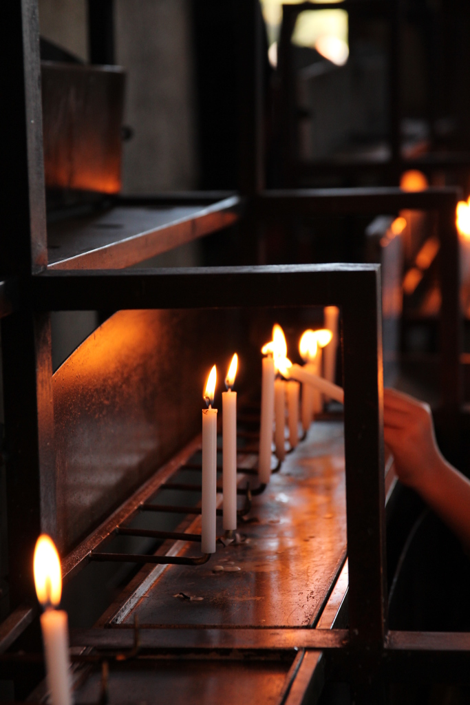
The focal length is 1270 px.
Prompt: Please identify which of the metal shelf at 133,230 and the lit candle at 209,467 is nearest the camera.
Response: The lit candle.

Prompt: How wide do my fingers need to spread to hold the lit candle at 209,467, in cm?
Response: About 1.5 cm.

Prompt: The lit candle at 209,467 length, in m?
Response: About 0.201 m.

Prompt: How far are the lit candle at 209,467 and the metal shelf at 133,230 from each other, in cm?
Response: About 39.8 cm.

